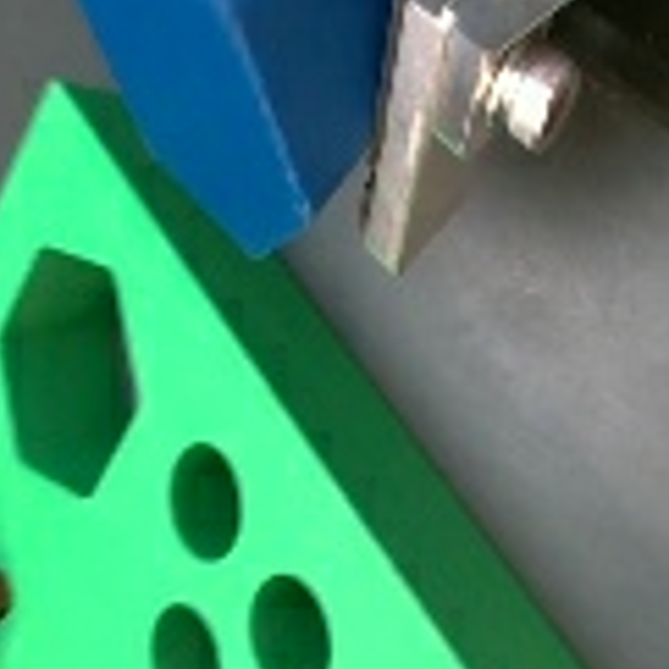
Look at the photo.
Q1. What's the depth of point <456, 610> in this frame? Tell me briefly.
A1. Point <456, 610> has a depth from the camera of 20cm.

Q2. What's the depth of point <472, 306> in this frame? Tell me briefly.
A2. Point <472, 306> has a depth from the camera of 23cm.

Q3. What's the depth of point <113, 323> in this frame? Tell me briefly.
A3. Point <113, 323> has a depth from the camera of 29cm.

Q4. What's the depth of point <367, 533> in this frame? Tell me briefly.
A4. Point <367, 533> has a depth from the camera of 20cm.

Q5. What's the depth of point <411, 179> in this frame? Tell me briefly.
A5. Point <411, 179> has a depth from the camera of 12cm.

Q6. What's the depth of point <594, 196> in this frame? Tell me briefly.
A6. Point <594, 196> has a depth from the camera of 22cm.

